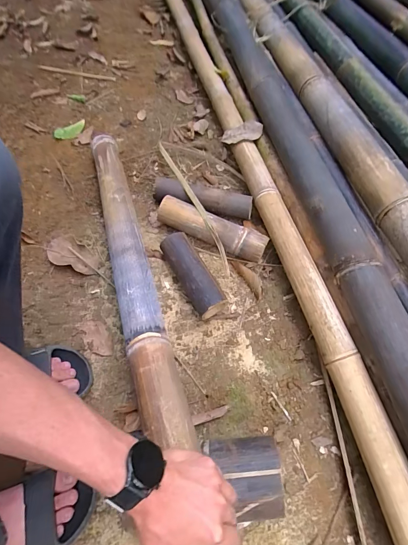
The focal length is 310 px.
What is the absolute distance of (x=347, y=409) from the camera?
1.640ft

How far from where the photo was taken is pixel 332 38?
987 millimetres

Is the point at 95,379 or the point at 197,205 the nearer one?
the point at 95,379

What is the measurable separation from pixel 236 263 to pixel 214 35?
0.890m

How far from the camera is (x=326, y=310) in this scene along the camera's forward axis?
55.2 cm

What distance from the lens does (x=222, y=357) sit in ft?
1.939

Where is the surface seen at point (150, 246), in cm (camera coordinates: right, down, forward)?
(-11.5, -5.6, 68.4)

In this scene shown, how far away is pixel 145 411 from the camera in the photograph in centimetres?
40.6

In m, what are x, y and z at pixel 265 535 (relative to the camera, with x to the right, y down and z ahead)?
(0.090, 0.383, 0.467)

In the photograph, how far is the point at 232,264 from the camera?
68.9 centimetres

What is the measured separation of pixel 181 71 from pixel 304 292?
908 millimetres

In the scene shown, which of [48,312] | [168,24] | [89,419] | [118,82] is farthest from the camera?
[168,24]

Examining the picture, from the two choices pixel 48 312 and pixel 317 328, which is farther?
pixel 48 312

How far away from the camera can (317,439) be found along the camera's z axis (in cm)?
52.6

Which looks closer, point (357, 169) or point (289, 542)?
point (289, 542)

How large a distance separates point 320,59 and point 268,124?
1.870 feet

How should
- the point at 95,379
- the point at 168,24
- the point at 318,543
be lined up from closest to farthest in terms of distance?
the point at 318,543
the point at 95,379
the point at 168,24

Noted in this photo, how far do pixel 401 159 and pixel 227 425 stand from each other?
780 millimetres

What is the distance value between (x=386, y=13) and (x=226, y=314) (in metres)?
1.128

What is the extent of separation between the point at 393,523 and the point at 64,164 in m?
0.943

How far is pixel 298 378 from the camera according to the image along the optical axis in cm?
57.4

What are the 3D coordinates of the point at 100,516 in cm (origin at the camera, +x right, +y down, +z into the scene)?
(-15.3, 36.0, 47.7)

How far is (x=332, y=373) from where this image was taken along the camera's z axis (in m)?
0.527
